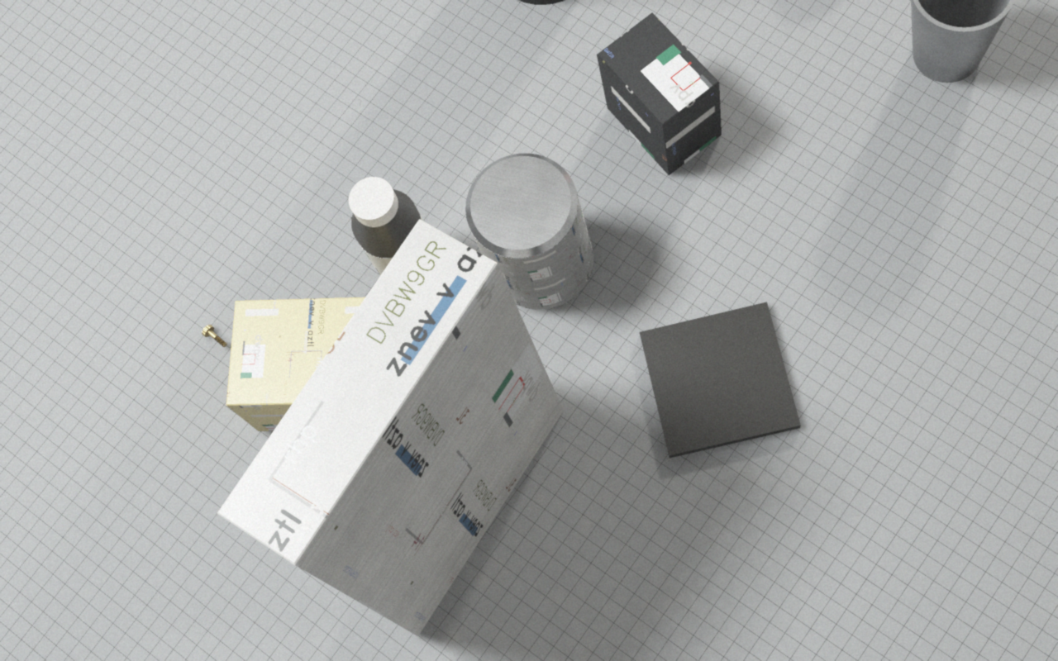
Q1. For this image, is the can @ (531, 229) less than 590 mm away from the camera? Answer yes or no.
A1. No

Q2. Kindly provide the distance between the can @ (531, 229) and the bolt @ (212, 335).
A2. 270 mm

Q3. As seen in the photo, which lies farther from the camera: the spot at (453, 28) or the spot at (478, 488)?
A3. The spot at (453, 28)

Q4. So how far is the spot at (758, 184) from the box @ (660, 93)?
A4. 110 mm

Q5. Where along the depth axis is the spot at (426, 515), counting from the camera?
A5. 876 mm

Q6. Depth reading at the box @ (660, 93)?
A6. 1007 mm

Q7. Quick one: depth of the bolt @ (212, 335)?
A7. 1081 mm

